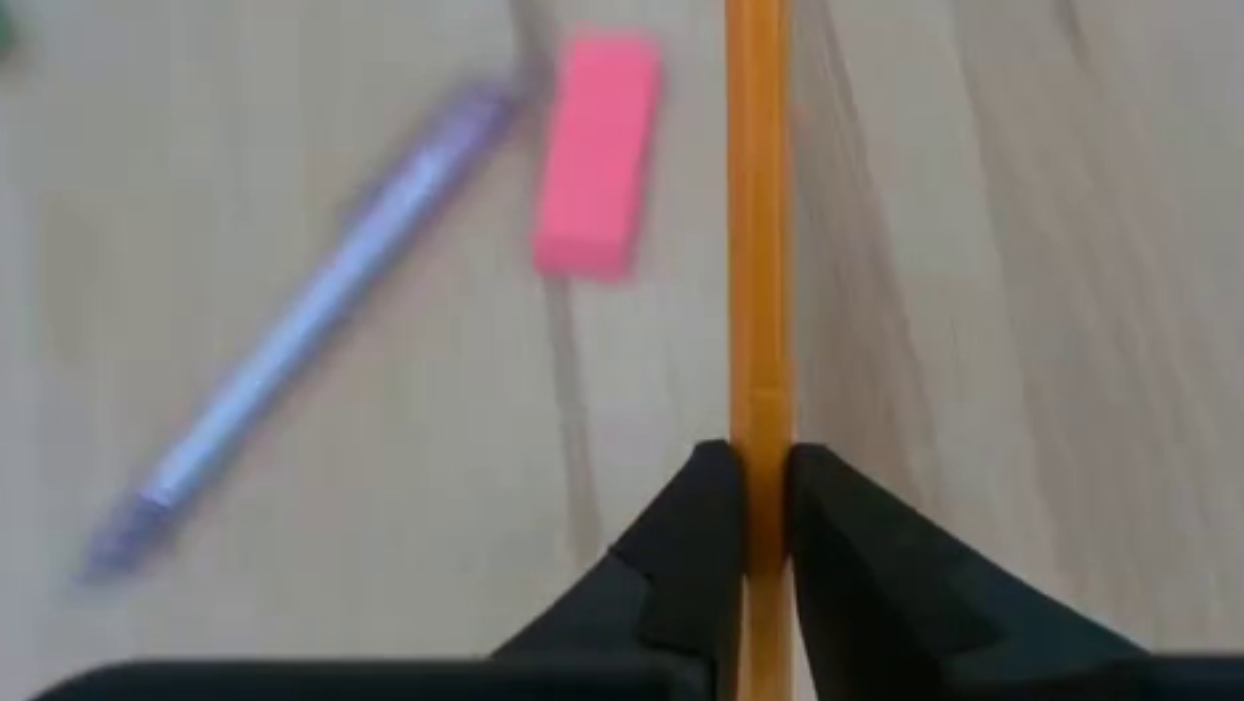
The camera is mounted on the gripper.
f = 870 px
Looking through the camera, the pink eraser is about 0.179 m away.
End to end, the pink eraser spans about 0.050 m.
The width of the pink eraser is 0.019 m.
